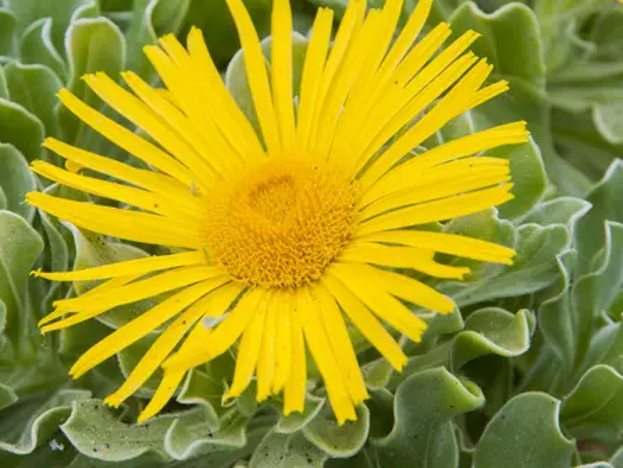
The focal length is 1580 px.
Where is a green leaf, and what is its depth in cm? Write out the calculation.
Position in the image: (9, 268)
Endpoints: (0, 211), (21, 343)
Span in pixels = sqrt((21 - 0)**2 + (343 - 211)**2) = 134 px
Actual span ~ 1.6 cm
Depth = focal length * actual span / span in pixels = 1580 * 1.6 / 134 = 18.9 cm
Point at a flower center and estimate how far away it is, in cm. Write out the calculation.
Position in the image: (281, 222)
Endpoints: (209, 251), (356, 191)
Span in pixels = sqrt((356 - 209)**2 + (251 - 191)**2) = 159 px
Actual span ~ 1.9 cm
Depth = focal length * actual span / span in pixels = 1580 * 1.9 / 159 = 18.9 cm
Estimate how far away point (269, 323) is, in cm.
17.7
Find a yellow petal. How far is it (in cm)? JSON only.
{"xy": [255, 70], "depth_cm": 19.4}
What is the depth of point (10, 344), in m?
0.199
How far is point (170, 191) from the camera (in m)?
0.194
